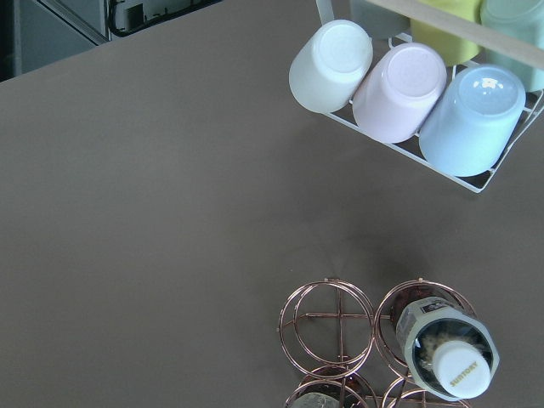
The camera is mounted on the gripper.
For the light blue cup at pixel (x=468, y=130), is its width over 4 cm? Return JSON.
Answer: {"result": true}
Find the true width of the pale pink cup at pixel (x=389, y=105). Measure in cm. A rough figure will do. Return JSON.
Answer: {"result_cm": 6}
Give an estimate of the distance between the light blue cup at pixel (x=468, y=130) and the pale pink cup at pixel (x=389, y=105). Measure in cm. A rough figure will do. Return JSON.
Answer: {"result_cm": 6}
